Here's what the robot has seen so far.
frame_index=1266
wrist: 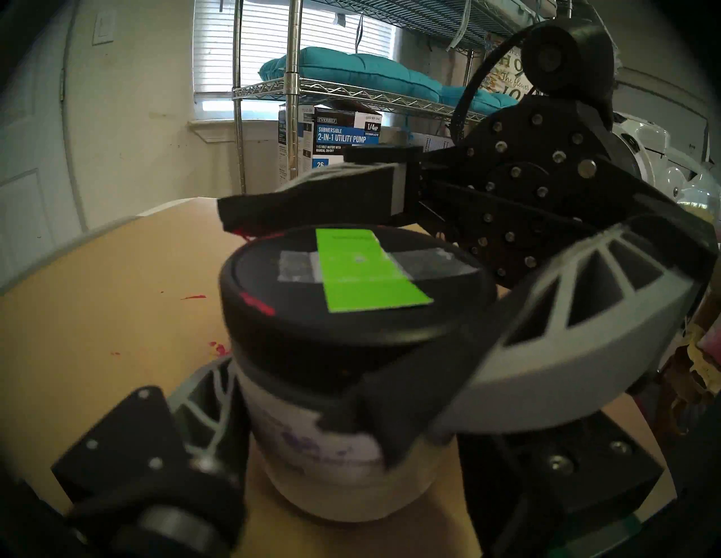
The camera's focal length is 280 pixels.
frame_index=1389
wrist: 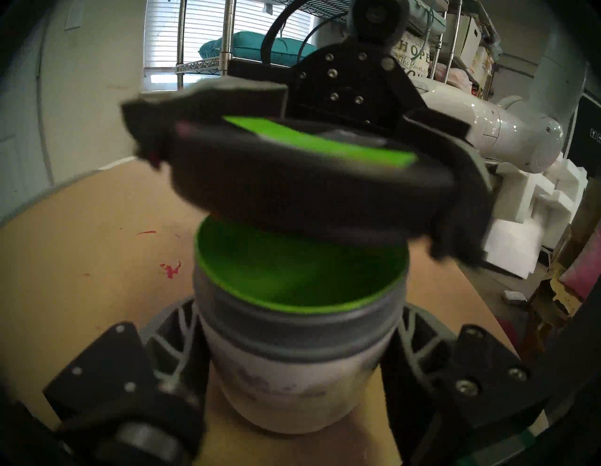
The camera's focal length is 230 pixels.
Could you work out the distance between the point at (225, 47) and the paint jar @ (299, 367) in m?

around 0.647 m

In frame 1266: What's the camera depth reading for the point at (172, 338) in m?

around 0.145 m

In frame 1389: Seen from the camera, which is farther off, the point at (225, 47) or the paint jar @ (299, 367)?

the point at (225, 47)

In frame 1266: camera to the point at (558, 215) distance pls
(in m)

around 0.095 m

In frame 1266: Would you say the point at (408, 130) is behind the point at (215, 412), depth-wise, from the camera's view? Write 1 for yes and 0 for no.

1

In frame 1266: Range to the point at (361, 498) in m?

around 0.067 m

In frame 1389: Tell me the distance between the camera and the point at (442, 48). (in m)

around 1.110 m

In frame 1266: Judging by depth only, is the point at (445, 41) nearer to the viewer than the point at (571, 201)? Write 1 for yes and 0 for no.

0

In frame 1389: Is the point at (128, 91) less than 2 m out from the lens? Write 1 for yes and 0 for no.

1

